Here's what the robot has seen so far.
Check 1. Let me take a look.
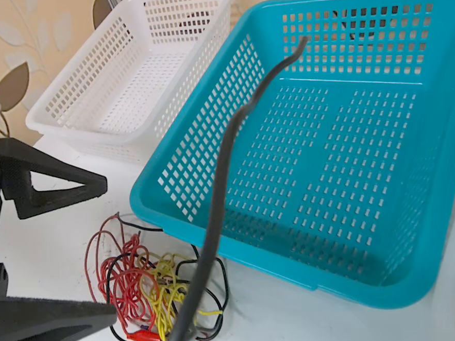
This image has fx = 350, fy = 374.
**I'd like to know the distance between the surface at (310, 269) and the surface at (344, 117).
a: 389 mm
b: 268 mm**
b

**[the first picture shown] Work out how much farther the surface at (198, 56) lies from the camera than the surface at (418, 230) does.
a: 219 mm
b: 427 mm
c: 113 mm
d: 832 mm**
a

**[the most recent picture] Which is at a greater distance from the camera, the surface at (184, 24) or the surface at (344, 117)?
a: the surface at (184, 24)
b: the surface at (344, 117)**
a

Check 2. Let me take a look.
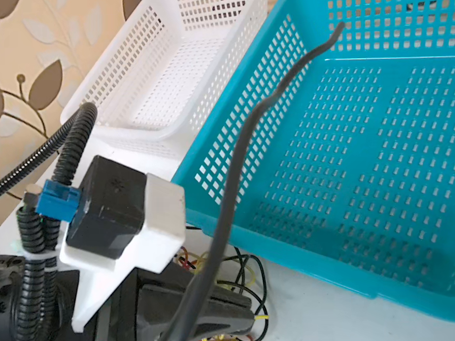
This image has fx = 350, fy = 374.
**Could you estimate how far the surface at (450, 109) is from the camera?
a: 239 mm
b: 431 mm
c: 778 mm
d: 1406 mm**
b

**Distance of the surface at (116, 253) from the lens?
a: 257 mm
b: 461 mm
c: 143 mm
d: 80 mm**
c

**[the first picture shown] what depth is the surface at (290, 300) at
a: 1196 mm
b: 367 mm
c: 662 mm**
b

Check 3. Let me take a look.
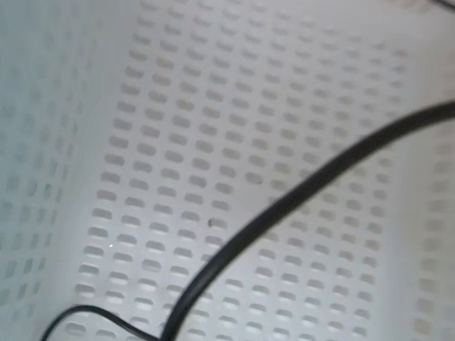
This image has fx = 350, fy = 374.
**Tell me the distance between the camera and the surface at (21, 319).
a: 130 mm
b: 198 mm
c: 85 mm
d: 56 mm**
a

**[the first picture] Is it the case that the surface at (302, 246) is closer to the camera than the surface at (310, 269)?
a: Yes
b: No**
b

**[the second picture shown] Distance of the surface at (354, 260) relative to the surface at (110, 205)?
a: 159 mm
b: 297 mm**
b

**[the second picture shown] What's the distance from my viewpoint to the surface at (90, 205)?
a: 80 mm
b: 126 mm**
b

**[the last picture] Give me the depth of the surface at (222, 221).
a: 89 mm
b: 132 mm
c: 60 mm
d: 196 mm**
d

